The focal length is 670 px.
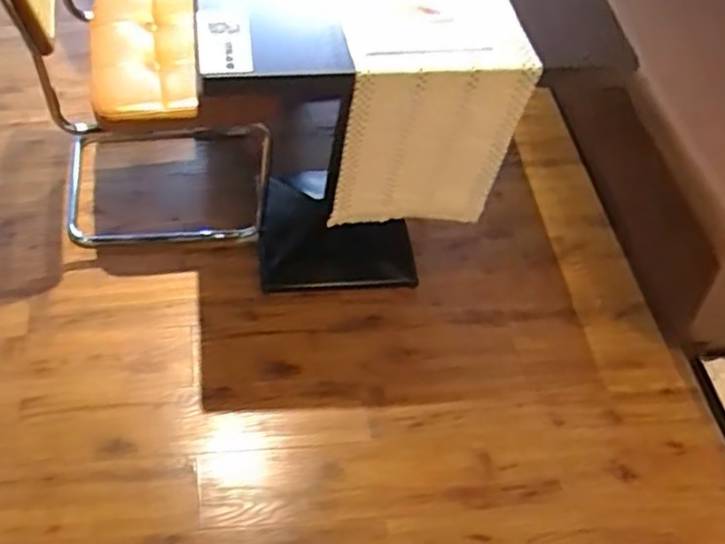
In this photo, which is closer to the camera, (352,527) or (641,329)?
(352,527)

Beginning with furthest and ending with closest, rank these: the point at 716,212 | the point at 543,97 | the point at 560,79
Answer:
the point at 543,97
the point at 716,212
the point at 560,79

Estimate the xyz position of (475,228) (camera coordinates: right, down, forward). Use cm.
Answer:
(26.7, -10.5, 180.3)

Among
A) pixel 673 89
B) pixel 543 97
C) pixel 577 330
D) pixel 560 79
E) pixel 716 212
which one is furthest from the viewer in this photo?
pixel 543 97

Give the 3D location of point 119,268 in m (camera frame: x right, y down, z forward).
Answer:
(-0.614, -0.010, 1.595)

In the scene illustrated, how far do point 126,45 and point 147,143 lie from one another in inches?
14.10

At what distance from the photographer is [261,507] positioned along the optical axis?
1.344m

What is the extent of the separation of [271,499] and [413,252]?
2.239 ft

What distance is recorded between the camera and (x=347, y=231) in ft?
5.471

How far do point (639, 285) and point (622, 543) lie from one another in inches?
24.46

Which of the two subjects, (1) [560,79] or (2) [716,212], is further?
(2) [716,212]

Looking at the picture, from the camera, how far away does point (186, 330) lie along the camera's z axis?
1.544 metres

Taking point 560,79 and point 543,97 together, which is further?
point 543,97

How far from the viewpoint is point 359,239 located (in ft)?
5.459

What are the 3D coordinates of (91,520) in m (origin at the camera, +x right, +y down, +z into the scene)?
(-0.551, 0.505, 1.241)

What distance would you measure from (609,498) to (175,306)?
1037 millimetres

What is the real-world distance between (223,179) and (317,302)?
0.452m

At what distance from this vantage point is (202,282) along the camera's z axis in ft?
5.321

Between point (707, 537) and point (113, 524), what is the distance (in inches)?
47.07

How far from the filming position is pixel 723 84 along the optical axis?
5.013ft

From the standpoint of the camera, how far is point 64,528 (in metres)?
1.213

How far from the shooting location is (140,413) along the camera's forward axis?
4.586 feet

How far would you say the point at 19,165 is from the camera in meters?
1.744
